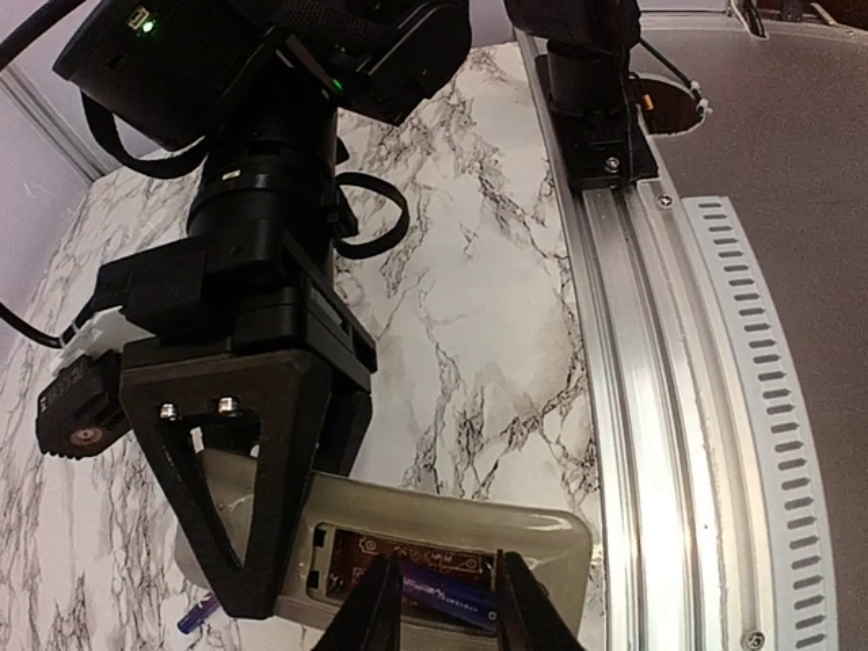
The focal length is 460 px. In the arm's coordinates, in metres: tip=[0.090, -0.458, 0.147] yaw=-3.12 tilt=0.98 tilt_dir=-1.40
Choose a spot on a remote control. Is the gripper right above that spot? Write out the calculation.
Remote control: pixel (543, 536)
Spot straight below the gripper: (466, 574)
Error right in the picture ≈ 0.021 m
Error up in the picture ≈ 0.009 m
Picture right, in the arm's axes = (cos(yaw), sin(yaw)) = (cos(-3.12), sin(-3.12)) = (-1.000, -0.022)
Picture up, in the arm's axes = (-sin(yaw), cos(yaw)) = (0.022, -1.000)
Move = error right · picture right + error up · picture up = 0.021 · (-1.000, -0.022) + 0.009 · (0.022, -1.000) = (-0.021, -0.009) m
Target = tip + move = (0.090, -0.458) + (-0.021, -0.009) = (0.069, -0.467) m
Distance to move = √((-0.021)² + (-0.009)²) = 0.023 m
Lined up (within 0.02 m)? 0.023 ≥ 0.02, so no
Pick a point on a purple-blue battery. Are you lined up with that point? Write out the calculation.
Purple-blue battery: pixel (445, 592)
Spot straight below the gripper: (466, 574)
Error right in the picture ≈ -0.005 m
Error up in the picture ≈ -0.005 m
Picture right, in the arm's axes = (cos(yaw), sin(yaw)) = (cos(-3.12), sin(-3.12)) = (-1.000, -0.022)
Picture up, in the arm's axes = (-sin(yaw), cos(yaw)) = (0.022, -1.000)
Move = error right · picture right + error up · picture up = -0.005 · (-1.000, -0.022) + (-0.005) · (0.022, -1.000) = (0.005, 0.005) m
Target = tip + move = (0.090, -0.458) + (0.005, 0.005) = (0.095, -0.453) m
Distance to move = √(0.005² + 0.005²) = 0.007 m
Lined up (within 0.02 m)? 0.007 < 0.02, so yes
